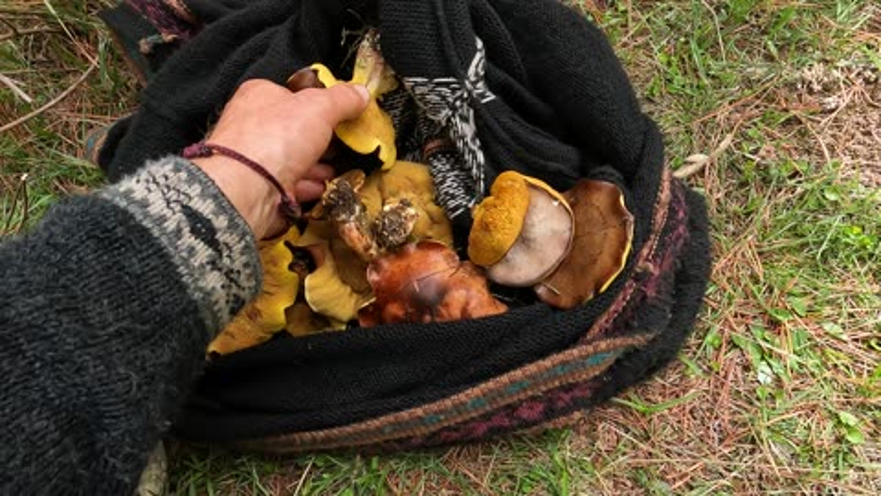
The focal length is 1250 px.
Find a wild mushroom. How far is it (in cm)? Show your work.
Pixel: (426, 287)
Endpoints: (371, 285), (507, 307)
Size in pixels = √((507 - 371)² + (307 - 285)²) = 138 px
Real size ≈ 8.3 cm
Depth = focal length × real size / size in pixels = 1250 × 8.3 / 138 = 75.2 cm
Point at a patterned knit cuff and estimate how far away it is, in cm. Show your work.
Pixel: (195, 234)
Endpoints: (145, 166), (245, 304)
Size in pixels = √((245 - 145)² + (304 - 166)²) = 170 px
Real size ≈ 8.7 cm
Depth = focal length × real size / size in pixels = 1250 × 8.7 / 170 = 64.0 cm
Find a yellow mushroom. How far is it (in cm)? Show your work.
Pixel: (373, 116)
Endpoints: (362, 41), (382, 168)
Size in pixels = √((382 - 362)² + (168 - 41)²) = 129 px
Real size ≈ 7.9 cm
Depth = focal length × real size / size in pixels = 1250 × 7.9 / 129 = 76.6 cm
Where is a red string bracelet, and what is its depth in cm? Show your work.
Pixel: (254, 166)
Endpoints: (193, 144), (301, 212)
Size in pixels = √((301 - 193)² + (212 - 144)²) = 128 px
Real size ≈ 7.2 cm
Depth = focal length × real size / size in pixels = 1250 × 7.2 / 128 = 70.3 cm
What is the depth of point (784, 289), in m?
0.844
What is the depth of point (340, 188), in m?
0.741
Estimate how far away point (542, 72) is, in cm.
81.2
